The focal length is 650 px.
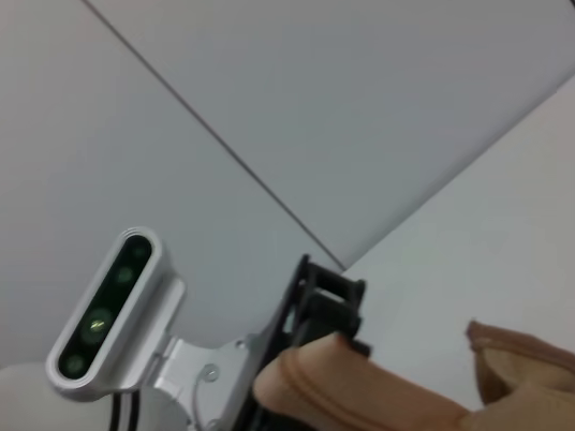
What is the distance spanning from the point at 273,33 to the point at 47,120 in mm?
275

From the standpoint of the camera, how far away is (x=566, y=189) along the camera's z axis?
64.3cm

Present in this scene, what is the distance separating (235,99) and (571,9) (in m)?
0.422

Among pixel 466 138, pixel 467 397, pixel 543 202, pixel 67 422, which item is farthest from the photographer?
pixel 466 138

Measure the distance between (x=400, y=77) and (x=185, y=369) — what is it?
0.546 metres

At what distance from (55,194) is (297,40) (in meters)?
0.338

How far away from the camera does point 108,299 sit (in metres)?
0.344

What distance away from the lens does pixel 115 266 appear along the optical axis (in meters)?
0.352

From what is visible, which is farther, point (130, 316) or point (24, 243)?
point (24, 243)

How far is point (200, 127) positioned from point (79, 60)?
150mm

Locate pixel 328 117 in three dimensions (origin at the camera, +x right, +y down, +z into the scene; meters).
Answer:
(0.051, -0.120, 0.794)

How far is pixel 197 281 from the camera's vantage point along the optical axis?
2.773 ft

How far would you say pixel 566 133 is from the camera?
71.4 cm

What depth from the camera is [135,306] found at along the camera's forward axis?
34.3 cm

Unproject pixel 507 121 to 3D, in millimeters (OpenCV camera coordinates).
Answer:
(282, -120, 835)

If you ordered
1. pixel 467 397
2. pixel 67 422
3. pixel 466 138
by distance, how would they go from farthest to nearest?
pixel 466 138
pixel 467 397
pixel 67 422

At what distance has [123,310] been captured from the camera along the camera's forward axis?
340 mm

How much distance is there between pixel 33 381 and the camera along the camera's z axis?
1.393 feet

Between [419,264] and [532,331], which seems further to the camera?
[419,264]

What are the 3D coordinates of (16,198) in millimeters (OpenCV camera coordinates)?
(-317, -20, 769)

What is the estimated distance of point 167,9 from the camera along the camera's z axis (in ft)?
2.363

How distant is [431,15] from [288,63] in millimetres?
179

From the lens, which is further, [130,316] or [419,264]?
[419,264]
